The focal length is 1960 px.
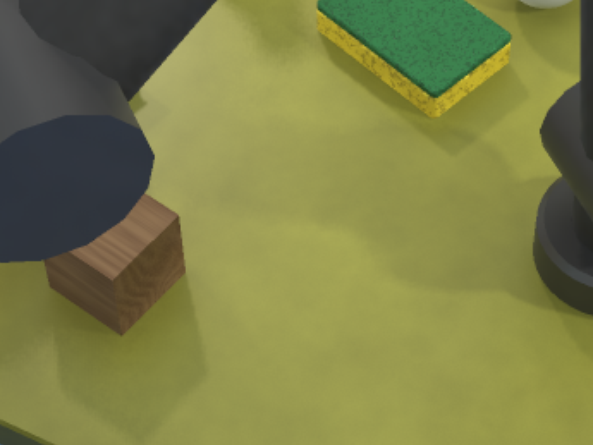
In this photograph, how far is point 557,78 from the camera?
121.5 centimetres

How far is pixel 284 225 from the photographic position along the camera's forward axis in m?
1.153

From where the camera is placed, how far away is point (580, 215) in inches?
42.65

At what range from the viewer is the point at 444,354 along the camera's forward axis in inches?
43.20

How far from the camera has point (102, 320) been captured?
1.112 m

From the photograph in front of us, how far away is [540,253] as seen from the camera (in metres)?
1.109

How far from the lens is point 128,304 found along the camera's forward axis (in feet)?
3.592

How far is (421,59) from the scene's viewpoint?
1.192 meters
